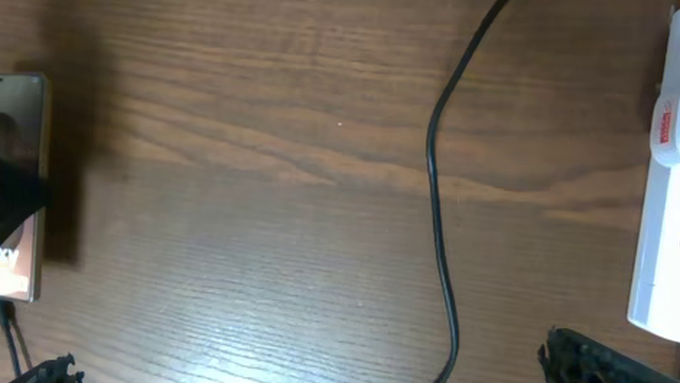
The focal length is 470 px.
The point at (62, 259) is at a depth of 34.9 centimetres.
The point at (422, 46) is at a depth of 33.6 centimetres.
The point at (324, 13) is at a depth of 34.2 centimetres.
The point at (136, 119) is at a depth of 34.9 centimetres.
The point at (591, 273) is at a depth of 32.2 centimetres.
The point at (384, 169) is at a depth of 33.5 centimetres.
